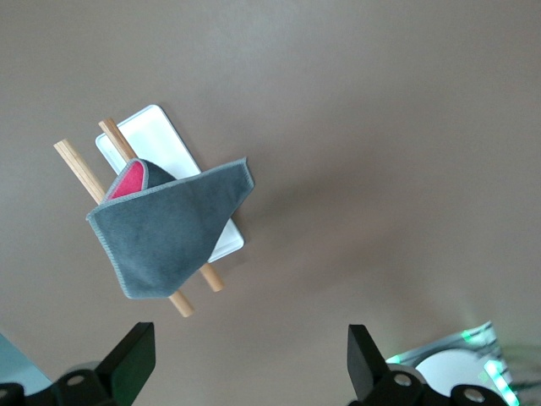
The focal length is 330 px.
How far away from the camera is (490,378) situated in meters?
0.559

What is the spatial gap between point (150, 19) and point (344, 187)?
34.0 centimetres

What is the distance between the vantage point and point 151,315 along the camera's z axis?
56.6 cm

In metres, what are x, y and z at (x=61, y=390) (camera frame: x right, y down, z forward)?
(-0.065, 0.056, 0.099)

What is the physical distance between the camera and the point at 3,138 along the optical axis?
0.458 meters

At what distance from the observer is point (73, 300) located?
1.819 ft

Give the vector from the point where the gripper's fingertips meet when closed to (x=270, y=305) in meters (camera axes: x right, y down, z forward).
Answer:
(0.005, 0.107, 0.395)

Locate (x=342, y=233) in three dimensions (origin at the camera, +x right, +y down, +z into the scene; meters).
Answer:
(0.109, 0.043, 0.513)

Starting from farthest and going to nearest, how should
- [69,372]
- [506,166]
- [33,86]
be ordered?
[506,166] → [33,86] → [69,372]

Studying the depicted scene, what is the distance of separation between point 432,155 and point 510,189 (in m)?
0.138

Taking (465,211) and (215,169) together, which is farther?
(465,211)

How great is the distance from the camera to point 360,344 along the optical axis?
0.423 ft

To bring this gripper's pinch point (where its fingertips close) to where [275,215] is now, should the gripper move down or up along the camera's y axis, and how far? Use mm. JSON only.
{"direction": "up", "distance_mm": 49}

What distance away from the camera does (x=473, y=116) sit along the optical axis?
45.1 cm

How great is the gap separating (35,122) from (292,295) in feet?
1.515

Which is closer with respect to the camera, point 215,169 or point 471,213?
point 215,169

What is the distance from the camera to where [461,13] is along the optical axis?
0.408m

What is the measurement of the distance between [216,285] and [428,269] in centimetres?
34.9

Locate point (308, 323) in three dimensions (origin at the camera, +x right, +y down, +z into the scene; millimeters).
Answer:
(63, 205, 574)

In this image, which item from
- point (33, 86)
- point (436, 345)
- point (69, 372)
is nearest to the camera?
point (69, 372)

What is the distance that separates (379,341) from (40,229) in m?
0.598

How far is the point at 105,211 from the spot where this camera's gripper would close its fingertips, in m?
0.251

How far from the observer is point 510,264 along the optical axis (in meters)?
0.534

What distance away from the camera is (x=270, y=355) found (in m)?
0.599

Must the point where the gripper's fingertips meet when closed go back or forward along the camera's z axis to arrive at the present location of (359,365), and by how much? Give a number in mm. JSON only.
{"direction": "back", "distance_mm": 36}

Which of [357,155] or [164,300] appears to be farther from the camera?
[164,300]

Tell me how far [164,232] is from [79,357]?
40.8 cm
